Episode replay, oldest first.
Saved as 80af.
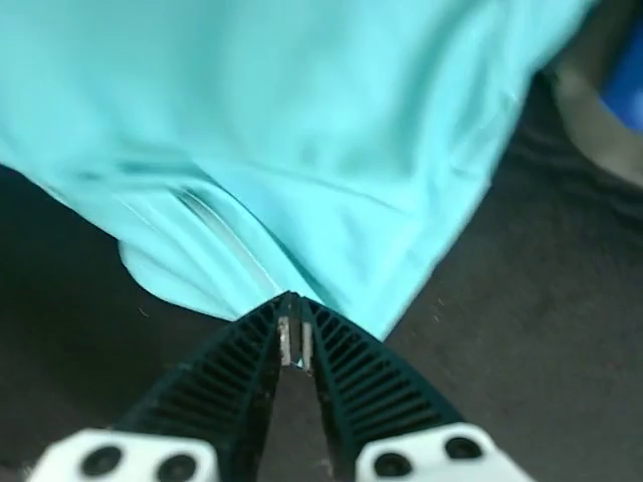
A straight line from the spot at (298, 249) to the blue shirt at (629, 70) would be 11.7 cm long.
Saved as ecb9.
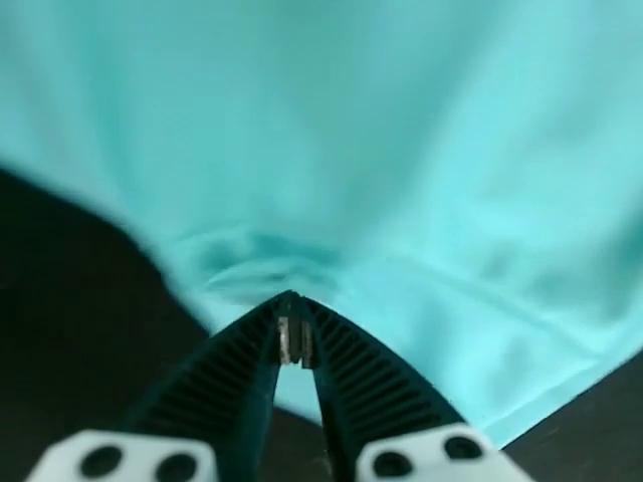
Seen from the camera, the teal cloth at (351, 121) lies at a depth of 13.1 cm.
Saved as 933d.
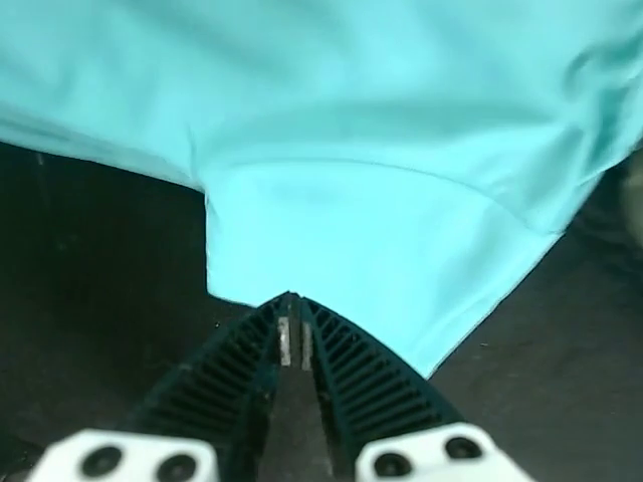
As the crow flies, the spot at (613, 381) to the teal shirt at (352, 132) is 18.9 cm.
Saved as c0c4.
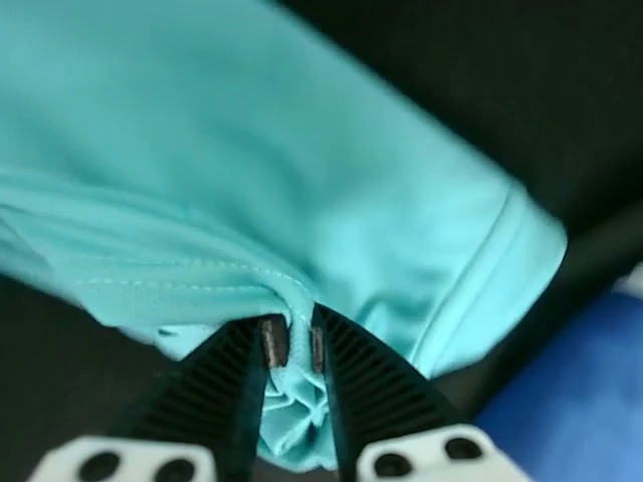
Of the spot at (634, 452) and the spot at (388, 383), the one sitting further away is the spot at (634, 452).
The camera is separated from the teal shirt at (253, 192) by 14.2 cm.
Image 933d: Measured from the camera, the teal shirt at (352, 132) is 18.1 cm away.
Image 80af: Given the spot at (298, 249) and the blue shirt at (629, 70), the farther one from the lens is the spot at (298, 249).
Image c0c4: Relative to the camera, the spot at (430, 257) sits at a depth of 14.5 cm.
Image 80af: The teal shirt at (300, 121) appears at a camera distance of 16.0 cm.
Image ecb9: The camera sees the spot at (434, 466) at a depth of 7.2 cm.
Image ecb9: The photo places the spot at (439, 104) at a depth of 12.8 cm.
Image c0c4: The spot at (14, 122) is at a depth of 13.6 cm.
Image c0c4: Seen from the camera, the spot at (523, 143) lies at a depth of 16.4 cm.
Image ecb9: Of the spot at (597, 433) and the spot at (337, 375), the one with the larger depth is the spot at (597, 433).
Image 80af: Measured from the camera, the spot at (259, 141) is 15.9 cm away.
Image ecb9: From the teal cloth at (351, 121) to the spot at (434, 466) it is 9.1 cm.
